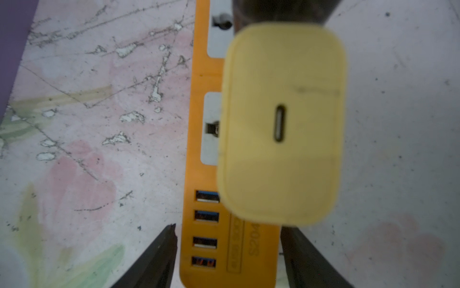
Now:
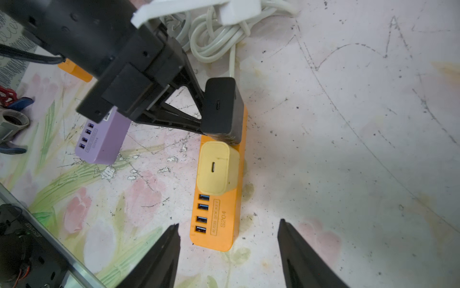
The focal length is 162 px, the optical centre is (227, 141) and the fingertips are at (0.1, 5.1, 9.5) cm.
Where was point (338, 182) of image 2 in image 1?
[450, 153]
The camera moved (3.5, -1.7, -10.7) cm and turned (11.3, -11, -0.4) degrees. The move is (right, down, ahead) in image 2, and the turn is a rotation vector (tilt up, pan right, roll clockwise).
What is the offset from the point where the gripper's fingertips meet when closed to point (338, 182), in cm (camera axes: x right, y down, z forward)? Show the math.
Same point in image 1: (450, 153)
Lens distortion: small
Corrected for the turn = (450, 153) rotated by (-11.3, 11, 0.4) degrees = (590, 200)
Disparity in x = 590 - 338 = 252 px
Pixels from centre = 590 - 227 = 363 px
Depth = (focal length · move right - pixels from centre · move ahead) / disparity = (162 · 3.5 - 363 · (-10.7)) / 252 = (567 - (-3884.1)) / 252 = 4451.1 / 252 = 17.7 cm
Right of the camera ≈ 12.2 cm
Down from the camera ≈ 4.2 cm
Offset = (right, down, depth) - fingertips = (12.2, 4.2, 17.7) - (0.1, 5.1, 9.5) = (12.1, -0.9, 8.2) cm
If I closed now, would that point be between the fingertips? no
